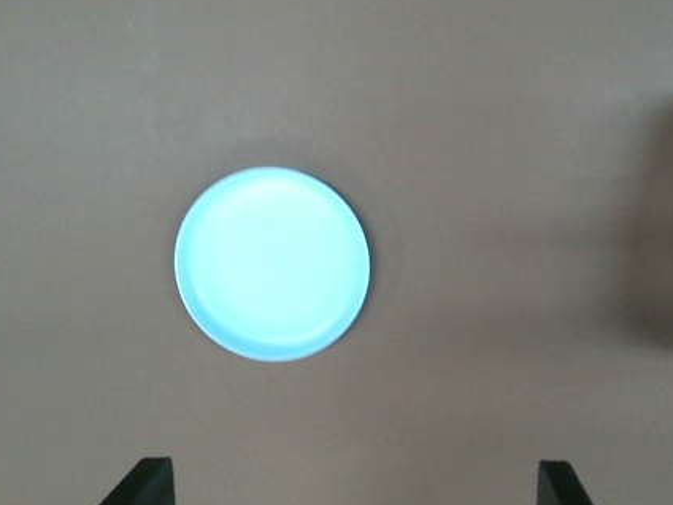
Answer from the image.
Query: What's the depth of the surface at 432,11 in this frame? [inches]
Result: 22.4 in
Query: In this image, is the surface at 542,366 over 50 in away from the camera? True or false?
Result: false
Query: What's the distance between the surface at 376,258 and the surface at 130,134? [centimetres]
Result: 26.3 cm
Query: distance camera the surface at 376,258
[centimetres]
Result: 60.4 cm
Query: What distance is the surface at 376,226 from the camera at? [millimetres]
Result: 600 mm
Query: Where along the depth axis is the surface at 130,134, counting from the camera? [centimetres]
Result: 60.7 cm
